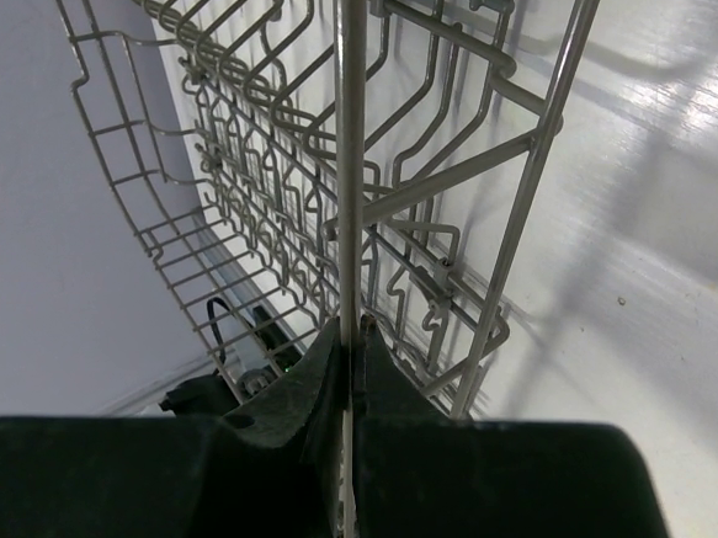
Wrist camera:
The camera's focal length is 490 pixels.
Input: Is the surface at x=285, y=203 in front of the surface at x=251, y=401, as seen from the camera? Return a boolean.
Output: False
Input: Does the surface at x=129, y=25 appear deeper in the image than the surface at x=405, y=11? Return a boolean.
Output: True
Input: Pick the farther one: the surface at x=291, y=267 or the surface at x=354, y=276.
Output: The surface at x=291, y=267 is further.
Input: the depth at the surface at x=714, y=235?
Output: About 12.4 cm from the camera.
